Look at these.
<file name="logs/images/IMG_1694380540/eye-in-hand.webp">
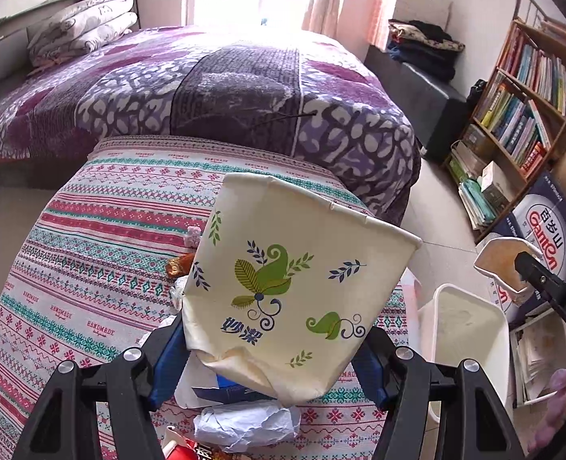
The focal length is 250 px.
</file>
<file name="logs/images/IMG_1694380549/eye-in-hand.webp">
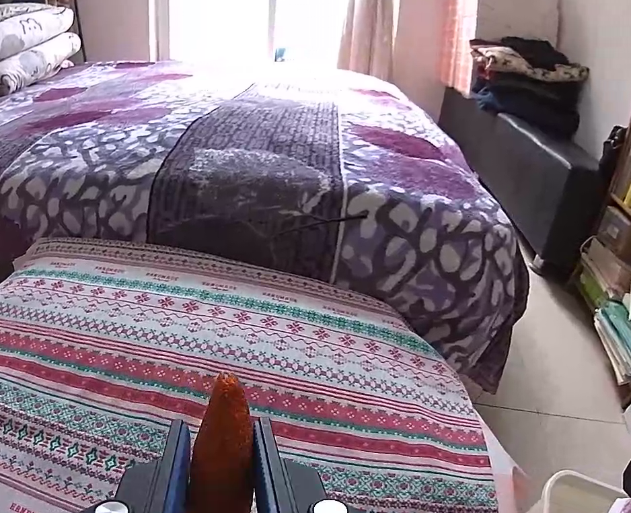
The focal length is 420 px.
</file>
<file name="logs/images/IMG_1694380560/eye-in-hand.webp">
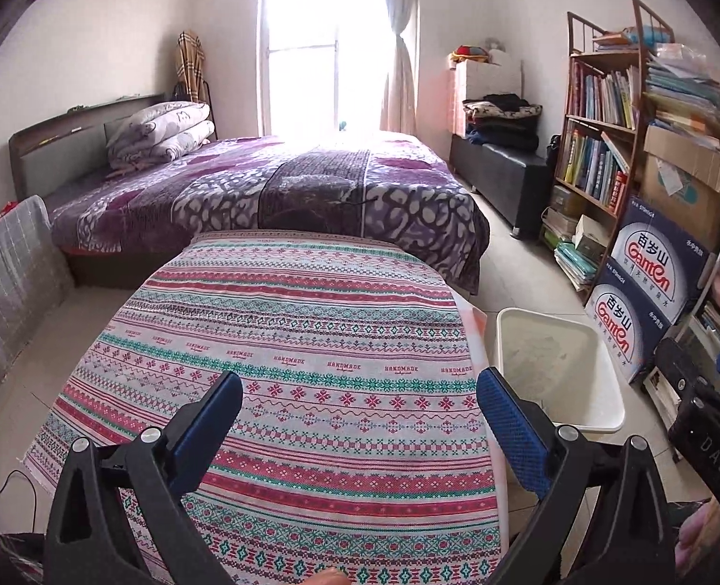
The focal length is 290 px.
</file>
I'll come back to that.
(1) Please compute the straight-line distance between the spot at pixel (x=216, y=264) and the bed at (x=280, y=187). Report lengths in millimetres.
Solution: 276 mm
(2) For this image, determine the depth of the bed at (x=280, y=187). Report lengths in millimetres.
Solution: 685 mm
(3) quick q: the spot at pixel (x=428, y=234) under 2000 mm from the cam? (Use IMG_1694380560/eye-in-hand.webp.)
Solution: yep
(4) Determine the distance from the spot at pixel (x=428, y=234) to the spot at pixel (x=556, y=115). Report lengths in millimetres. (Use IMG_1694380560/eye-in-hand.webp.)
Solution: 1497 mm
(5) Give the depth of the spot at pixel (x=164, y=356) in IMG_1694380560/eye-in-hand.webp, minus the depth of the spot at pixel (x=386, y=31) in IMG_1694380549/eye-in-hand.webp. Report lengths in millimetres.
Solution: -1788 mm
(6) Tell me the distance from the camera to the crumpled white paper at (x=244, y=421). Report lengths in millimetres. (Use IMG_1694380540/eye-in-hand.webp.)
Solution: 159 mm
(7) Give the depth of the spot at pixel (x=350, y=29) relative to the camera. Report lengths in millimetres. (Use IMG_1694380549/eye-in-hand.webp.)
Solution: 2133 mm
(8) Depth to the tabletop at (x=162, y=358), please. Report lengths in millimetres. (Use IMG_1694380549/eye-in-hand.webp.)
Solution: 358 mm
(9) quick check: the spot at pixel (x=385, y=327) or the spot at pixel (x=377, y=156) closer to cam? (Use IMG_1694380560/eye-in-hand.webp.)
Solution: the spot at pixel (x=385, y=327)
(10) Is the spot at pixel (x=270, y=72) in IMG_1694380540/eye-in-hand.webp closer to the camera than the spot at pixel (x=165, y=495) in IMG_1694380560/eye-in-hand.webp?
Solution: nope
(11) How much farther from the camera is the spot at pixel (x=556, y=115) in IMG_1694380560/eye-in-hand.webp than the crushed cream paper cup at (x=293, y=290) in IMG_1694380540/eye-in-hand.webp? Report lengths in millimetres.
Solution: 1130 mm
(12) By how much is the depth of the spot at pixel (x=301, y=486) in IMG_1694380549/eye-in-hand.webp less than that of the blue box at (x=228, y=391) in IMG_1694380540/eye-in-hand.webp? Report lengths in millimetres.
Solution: 95 mm
